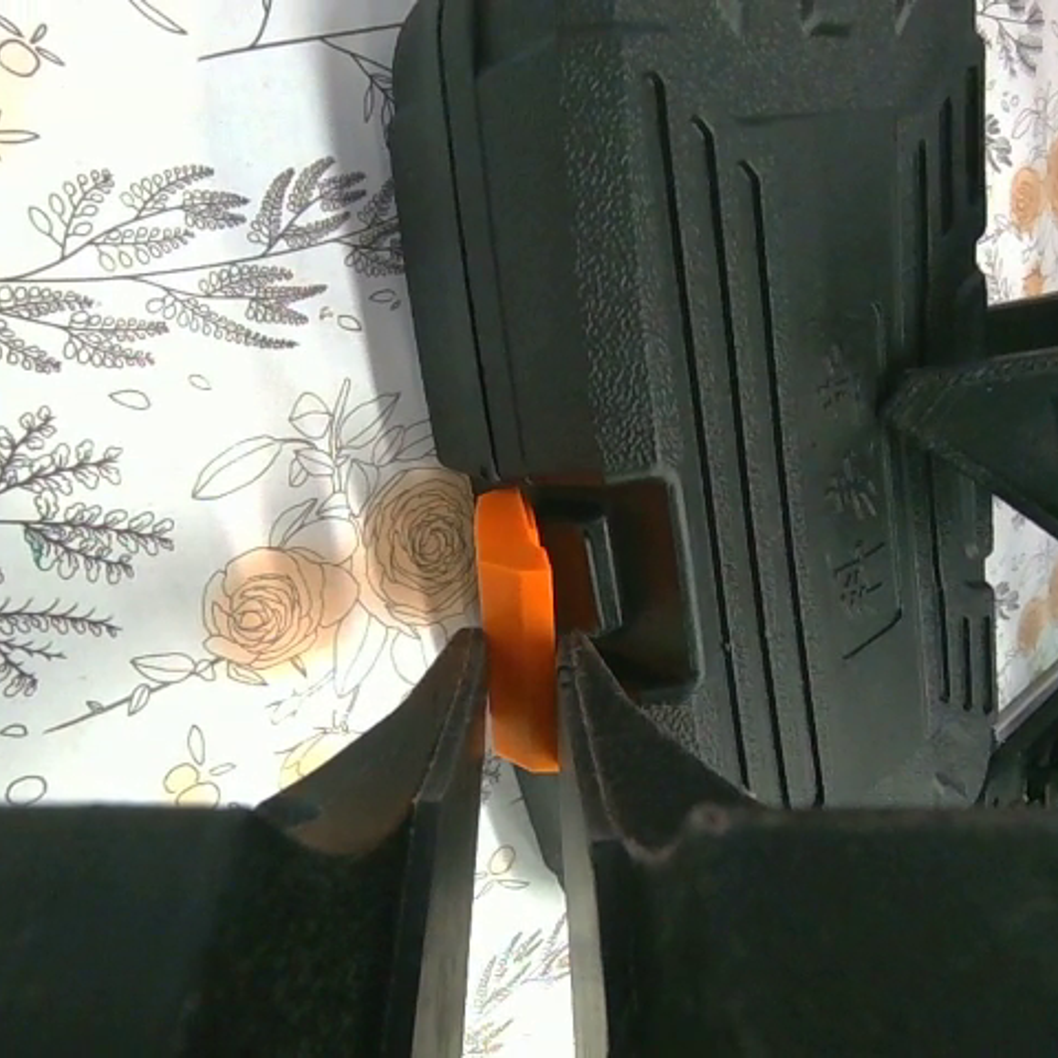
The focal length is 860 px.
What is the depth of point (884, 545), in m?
0.206
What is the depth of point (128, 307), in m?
0.156
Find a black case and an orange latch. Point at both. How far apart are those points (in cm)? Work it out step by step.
Black case: pixel (695, 219), depth ≈ 15.1 cm
Orange latch: pixel (514, 563), depth ≈ 14.1 cm
Gap across the image ≈ 6.8 cm
Depth gap = 15.1 - 14.1 = 1.0 cm
Straight-line distance = √(gap across the image² + depth gap²) = √(6.8² + 1.0²) = 6.9 cm
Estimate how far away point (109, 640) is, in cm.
16.2
